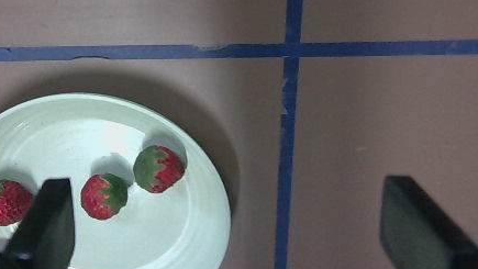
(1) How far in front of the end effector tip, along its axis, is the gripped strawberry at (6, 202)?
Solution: 0.176 m
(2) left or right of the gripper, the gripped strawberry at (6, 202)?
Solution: left
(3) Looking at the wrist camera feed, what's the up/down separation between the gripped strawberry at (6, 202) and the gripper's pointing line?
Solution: down: 0.094 m
